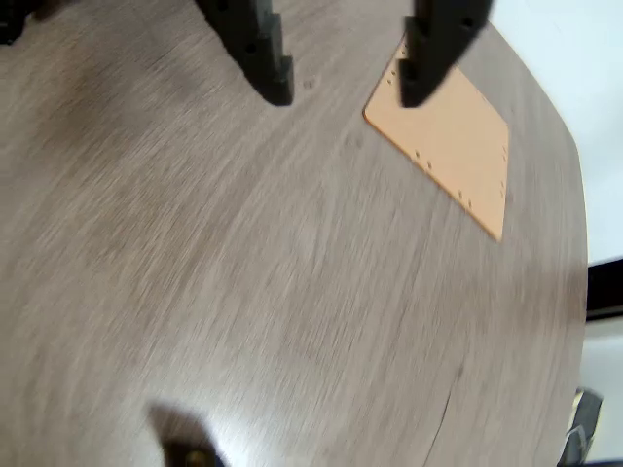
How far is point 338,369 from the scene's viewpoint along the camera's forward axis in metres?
0.245

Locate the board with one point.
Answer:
(453, 146)

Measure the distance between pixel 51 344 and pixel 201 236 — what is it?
92 mm

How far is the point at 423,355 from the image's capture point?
29.4 cm

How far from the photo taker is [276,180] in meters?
0.254

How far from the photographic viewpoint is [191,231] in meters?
0.211

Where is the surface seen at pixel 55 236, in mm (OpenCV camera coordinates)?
(-129, -1, 172)

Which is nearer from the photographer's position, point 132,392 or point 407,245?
point 132,392

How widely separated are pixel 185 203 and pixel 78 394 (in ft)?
0.375

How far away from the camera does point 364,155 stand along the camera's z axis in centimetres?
31.2

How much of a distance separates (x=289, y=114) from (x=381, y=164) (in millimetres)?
101

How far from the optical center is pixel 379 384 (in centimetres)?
26.2

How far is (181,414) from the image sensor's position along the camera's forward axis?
185mm

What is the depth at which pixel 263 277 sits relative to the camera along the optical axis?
0.751 ft

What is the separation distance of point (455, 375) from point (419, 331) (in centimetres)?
5.8

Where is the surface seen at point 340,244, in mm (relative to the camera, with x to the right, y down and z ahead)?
(25, 5, 272)

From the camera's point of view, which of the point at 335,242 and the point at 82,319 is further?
the point at 335,242
